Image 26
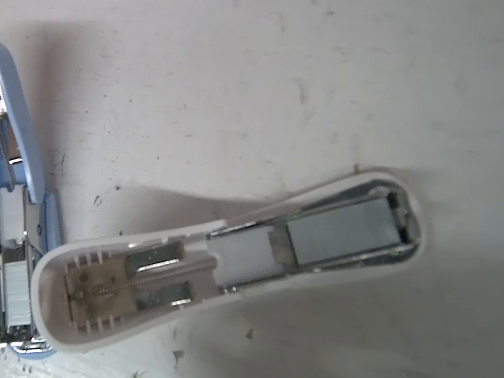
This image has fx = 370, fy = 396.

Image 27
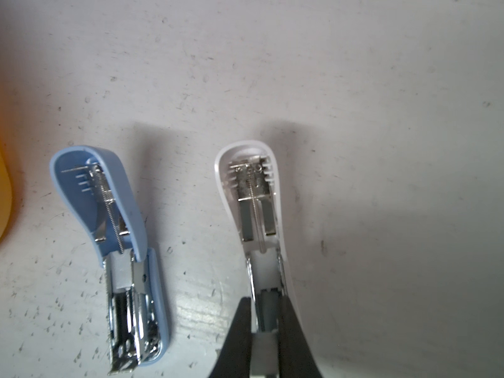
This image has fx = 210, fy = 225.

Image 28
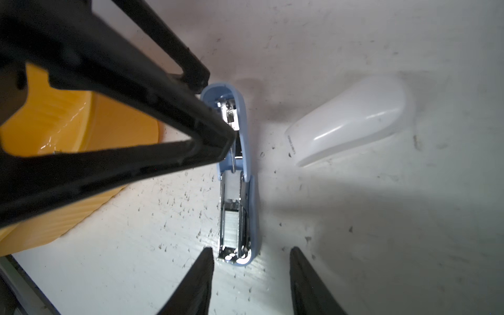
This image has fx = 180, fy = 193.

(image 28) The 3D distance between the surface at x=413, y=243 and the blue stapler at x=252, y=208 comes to 8.9 centimetres.
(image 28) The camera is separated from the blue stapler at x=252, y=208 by 11.9 centimetres.
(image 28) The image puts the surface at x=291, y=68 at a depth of 13.2 centimetres.
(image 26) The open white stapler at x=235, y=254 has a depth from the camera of 11.8 centimetres.
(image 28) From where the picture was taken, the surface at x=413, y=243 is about 9.2 centimetres away.
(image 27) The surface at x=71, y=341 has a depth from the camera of 13.4 centimetres.
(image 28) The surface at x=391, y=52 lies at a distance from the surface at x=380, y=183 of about 7.6 centimetres.
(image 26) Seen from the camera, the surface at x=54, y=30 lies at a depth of 14.4 centimetres.
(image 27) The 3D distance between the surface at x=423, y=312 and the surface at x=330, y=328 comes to 5.0 centimetres.
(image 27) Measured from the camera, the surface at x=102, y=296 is 13.4 centimetres away.
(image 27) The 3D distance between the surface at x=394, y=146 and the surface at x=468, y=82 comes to 5.6 centimetres.
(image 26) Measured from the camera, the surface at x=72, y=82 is 13.9 centimetres away.
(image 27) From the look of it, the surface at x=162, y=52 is 14.3 centimetres from the camera.
